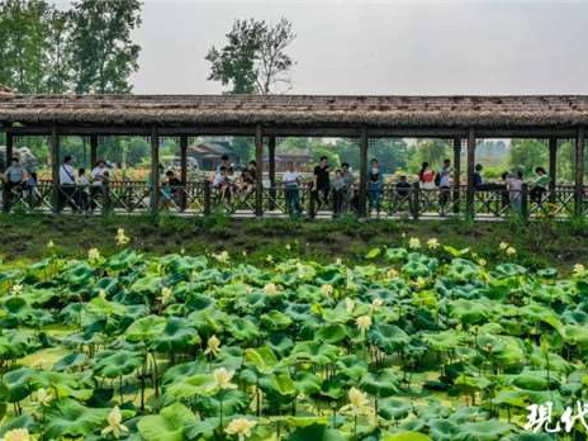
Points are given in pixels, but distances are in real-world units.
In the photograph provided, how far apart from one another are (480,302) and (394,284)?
109 cm

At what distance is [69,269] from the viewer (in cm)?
807

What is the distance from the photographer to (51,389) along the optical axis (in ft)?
13.4

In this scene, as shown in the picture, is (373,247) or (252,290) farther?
(373,247)

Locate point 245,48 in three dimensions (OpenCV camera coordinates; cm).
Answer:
(-244, -861, 3893)

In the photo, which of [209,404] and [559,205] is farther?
[559,205]

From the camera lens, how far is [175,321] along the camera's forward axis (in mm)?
5263

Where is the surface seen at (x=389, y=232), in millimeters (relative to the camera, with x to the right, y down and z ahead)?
(1643, 207, 13246)

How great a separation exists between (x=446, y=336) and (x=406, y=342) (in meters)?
0.31

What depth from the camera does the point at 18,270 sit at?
854 centimetres

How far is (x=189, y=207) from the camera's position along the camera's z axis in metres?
15.8

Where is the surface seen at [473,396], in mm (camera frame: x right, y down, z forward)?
(1093, 1070, 4686)

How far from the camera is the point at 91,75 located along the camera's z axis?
3548cm

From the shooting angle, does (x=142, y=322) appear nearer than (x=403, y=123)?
Yes

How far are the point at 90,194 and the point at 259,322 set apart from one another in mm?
10036

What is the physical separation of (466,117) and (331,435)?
458 inches

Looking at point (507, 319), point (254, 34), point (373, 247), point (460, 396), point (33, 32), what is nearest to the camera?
point (460, 396)

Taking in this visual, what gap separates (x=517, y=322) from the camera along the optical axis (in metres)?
6.09

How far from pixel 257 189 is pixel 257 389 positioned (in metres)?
10.3

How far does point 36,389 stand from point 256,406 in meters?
1.24

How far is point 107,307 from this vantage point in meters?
5.92

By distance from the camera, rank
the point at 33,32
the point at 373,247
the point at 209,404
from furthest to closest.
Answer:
1. the point at 33,32
2. the point at 373,247
3. the point at 209,404

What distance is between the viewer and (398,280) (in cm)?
736
